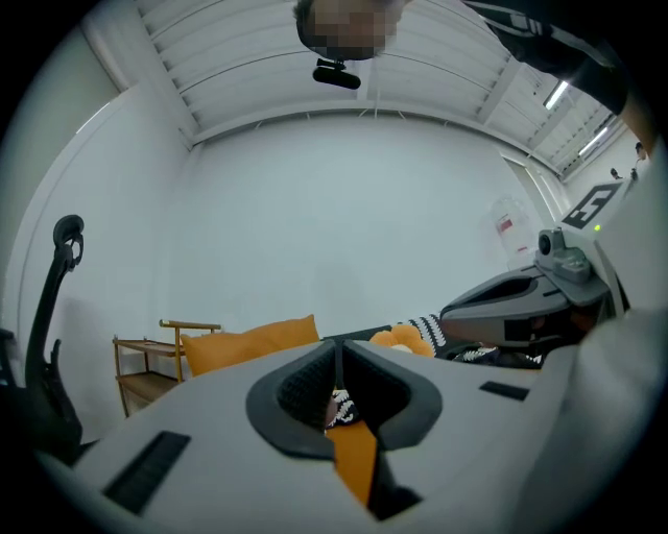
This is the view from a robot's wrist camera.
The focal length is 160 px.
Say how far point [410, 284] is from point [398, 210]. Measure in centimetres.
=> 51.6 cm or so.
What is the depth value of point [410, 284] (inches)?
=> 33.5 in, roughly.
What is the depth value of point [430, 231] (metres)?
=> That's 0.971 m.
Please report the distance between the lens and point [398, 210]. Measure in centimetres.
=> It's about 101.3 cm away.
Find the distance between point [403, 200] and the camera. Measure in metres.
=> Maybe 1.040 m.
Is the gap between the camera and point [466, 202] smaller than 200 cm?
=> yes
